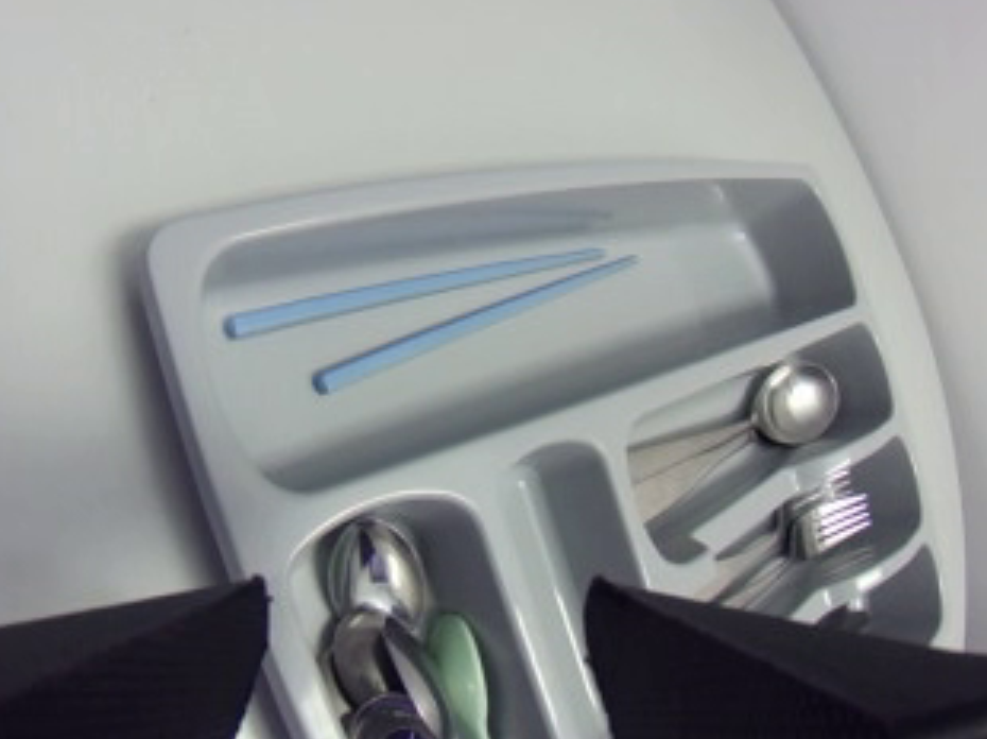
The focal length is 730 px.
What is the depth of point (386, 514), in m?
0.205
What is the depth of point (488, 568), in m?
0.204
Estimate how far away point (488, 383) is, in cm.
26.7
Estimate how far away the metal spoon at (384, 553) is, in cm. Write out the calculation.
True span ≈ 2.6 cm
Opposite edges: (372, 608), (392, 524)
Span in pixels = √((392 − 372)² + (608 − 524)²) = 86 px
Distance = focal length × true span ÷ span in pixels = 730 × 2.6 ÷ 86 = 22.1 cm
